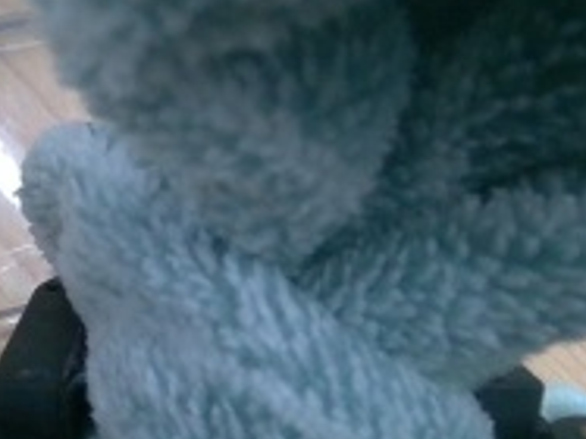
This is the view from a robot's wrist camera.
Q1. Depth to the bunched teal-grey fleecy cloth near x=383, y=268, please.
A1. Roughly 63 mm.

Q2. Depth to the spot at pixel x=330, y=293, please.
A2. Roughly 64 mm.

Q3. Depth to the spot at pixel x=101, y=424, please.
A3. Roughly 68 mm.

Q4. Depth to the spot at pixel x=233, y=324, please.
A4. Roughly 62 mm.

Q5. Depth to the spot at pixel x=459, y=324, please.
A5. Roughly 62 mm.

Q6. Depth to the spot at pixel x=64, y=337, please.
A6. Roughly 79 mm.

